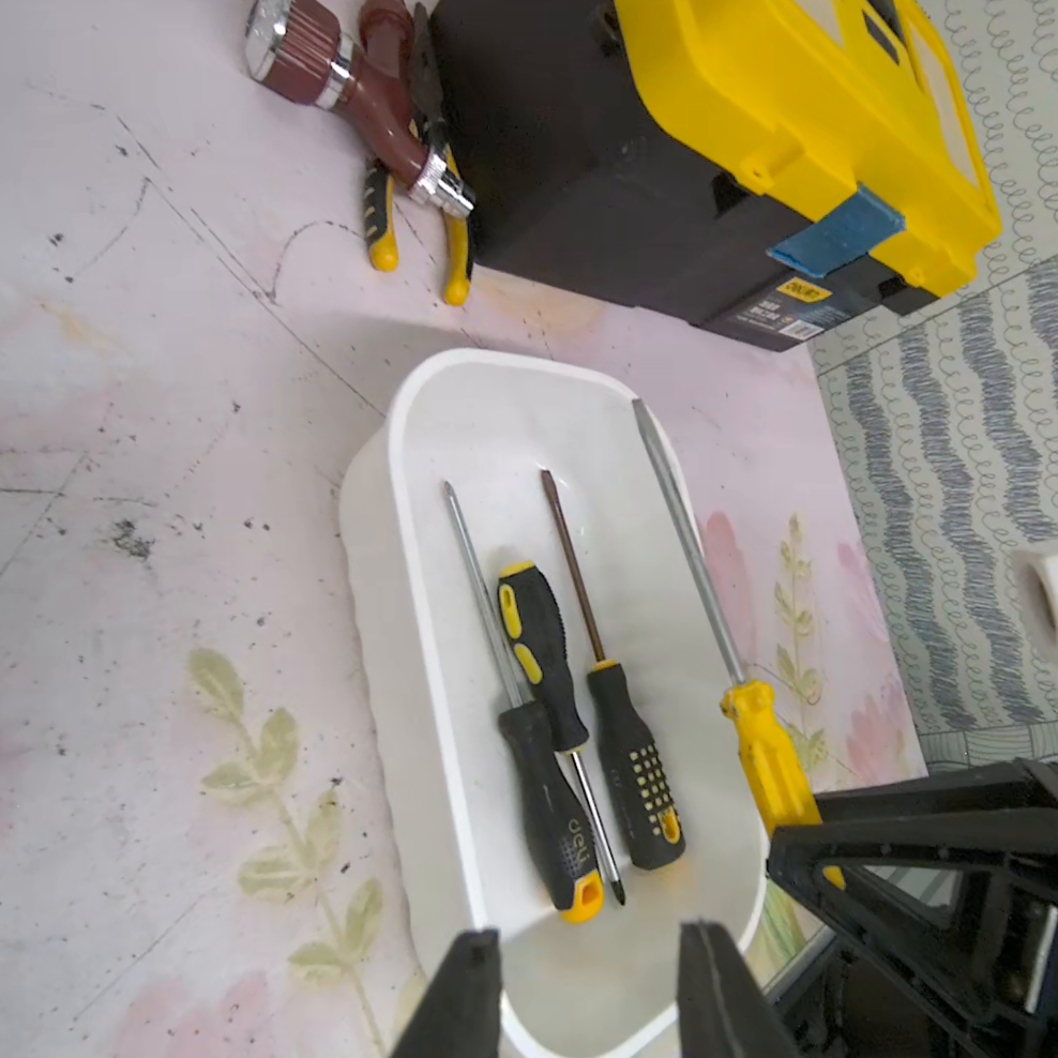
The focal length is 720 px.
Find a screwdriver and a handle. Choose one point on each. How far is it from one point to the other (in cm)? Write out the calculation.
Screwdriver: pixel (557, 829), depth ≈ 30.2 cm
Handle: pixel (529, 606), depth ≈ 32.2 cm
Gap across the image ≈ 8.7 cm
Depth gap = 32.2 − 30.2 = 2.0 cm
Total distance = √(gap across the image² + depth gap²) = √(8.7² + 2.0²) = 8.9 cm
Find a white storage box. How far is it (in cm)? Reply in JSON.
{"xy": [493, 419], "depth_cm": 33.4}
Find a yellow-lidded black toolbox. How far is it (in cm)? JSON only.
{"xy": [722, 160], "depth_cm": 31.6}
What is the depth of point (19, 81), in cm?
25.0
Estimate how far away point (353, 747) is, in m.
0.28
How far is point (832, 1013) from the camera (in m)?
0.42
